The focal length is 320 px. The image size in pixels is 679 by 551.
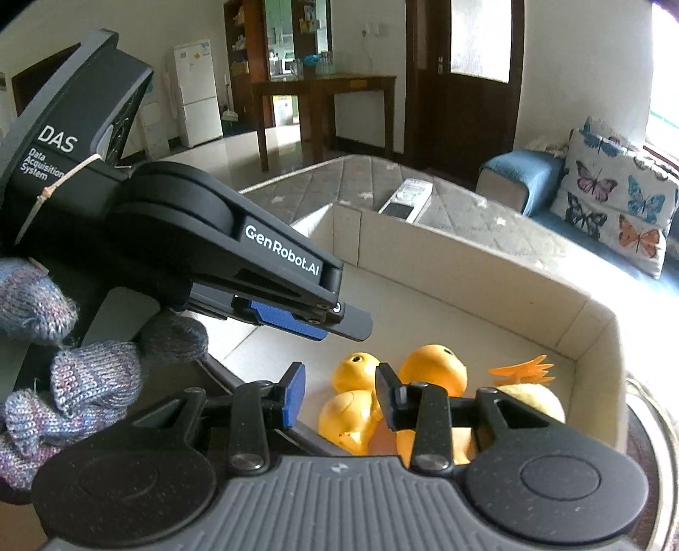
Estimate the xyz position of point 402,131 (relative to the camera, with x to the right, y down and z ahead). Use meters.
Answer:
(0.481, -1.218, 2.114)

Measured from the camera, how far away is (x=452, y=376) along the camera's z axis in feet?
0.590

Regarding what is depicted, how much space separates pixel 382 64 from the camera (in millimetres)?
1869

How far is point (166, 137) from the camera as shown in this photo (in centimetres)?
328.9

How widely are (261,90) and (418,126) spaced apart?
1.212m

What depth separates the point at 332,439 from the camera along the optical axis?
0.160m

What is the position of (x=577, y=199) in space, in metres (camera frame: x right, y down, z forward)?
(1.014, -0.400, 1.014)

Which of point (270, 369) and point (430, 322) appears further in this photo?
point (430, 322)

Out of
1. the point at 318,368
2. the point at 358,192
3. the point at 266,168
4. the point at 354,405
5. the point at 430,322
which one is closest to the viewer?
the point at 354,405

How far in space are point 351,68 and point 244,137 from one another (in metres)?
1.945

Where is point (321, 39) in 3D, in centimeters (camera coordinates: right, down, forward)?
(-16.4, -245.2, 231.2)

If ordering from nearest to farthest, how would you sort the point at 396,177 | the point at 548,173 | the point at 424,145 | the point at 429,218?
the point at 429,218, the point at 396,177, the point at 548,173, the point at 424,145

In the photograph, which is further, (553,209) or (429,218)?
(553,209)

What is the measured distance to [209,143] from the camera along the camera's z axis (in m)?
3.453

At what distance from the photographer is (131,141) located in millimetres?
3081

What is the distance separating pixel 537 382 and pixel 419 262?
0.456ft

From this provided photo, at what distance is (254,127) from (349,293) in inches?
157.84

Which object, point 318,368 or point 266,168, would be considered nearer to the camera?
point 318,368

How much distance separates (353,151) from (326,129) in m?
0.329

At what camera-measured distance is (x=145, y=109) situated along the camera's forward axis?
287.6cm

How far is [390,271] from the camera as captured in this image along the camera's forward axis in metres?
0.287

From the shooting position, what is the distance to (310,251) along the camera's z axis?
11.5 cm

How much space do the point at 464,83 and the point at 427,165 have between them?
734 mm
